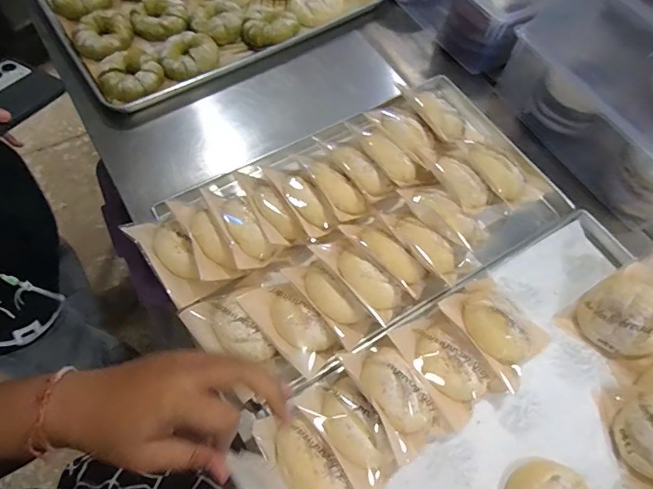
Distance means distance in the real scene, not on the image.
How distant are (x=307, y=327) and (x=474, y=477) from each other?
0.263 metres

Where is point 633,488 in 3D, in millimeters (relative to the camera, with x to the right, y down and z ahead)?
(359, 287, 560)

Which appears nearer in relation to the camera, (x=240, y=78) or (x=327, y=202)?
(x=327, y=202)

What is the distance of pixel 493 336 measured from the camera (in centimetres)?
57.7

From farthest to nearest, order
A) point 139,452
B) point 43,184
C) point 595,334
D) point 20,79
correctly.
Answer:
point 43,184 → point 595,334 → point 20,79 → point 139,452

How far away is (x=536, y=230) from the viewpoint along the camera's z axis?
717 millimetres

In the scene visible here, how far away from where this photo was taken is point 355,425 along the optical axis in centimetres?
50.9

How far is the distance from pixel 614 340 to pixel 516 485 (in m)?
0.228

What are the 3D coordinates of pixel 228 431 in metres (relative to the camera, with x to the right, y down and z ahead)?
(-0.059, 0.112, 0.267)

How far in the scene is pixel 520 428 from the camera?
23.03 inches

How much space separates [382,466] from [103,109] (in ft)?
2.253

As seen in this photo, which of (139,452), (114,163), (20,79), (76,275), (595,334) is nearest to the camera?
(139,452)

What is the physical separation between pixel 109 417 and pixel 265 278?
37.4cm

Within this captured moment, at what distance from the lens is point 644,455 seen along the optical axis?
0.552 m

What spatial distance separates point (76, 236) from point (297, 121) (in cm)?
93.9

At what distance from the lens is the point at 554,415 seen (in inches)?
23.42

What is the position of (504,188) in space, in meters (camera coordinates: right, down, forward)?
(0.265, -0.084, 0.703)

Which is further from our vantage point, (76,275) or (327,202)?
(76,275)

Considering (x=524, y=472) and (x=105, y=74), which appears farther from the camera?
(x=105, y=74)

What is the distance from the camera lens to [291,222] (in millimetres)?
632

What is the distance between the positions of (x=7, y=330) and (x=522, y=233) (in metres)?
0.794

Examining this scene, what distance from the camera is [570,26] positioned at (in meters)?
0.768

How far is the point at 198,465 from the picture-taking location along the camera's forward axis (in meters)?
0.272
